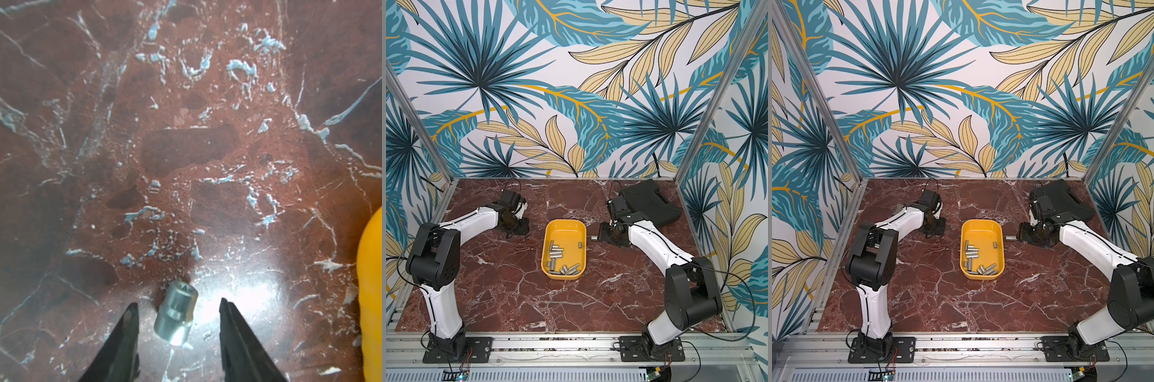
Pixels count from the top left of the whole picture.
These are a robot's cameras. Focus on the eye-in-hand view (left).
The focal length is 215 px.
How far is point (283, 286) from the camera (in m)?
0.13
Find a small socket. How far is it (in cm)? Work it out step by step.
Location: (176, 313)
Edges: (159, 307), (192, 317)
Apparent size = sqrt((192 - 159)^2 + (317 - 307)^2) = 34 px
Actual size: about 1.7 cm
Distance from the camera = focal length * actual size / apparent size = 215 * 1.7 / 34 = 10.8 cm
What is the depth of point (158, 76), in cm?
10.9
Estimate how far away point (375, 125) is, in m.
0.13
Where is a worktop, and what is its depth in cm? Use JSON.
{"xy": [173, 149], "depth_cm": 11.3}
